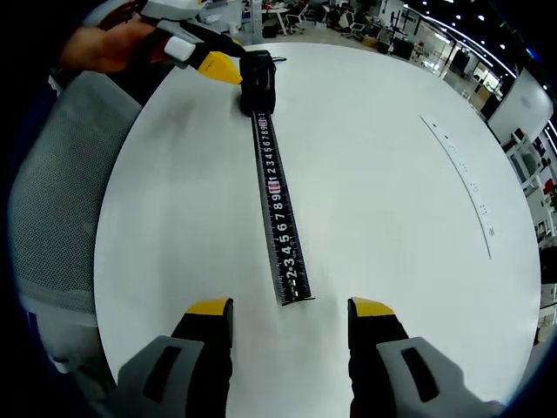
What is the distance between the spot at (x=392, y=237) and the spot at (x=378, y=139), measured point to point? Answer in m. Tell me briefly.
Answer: I get 0.14 m.
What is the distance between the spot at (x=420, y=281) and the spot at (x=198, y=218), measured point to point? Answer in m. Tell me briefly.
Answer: I get 0.24 m.
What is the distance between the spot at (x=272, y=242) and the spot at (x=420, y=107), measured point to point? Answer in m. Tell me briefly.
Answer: I get 0.43 m.
